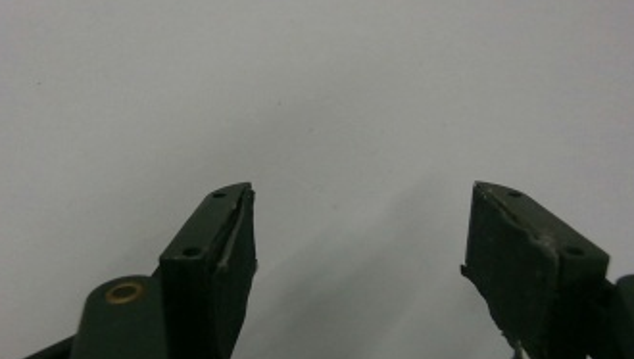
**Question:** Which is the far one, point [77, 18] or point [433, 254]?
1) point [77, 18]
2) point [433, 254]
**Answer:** 1

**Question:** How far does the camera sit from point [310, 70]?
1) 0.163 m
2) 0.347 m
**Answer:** 1

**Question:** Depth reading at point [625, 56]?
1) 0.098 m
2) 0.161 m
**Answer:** 2

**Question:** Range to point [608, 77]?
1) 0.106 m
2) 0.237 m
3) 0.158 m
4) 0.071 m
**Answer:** 3

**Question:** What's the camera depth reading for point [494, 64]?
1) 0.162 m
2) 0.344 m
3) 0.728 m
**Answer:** 1

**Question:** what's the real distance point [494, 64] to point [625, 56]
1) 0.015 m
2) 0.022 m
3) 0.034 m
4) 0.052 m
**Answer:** 4

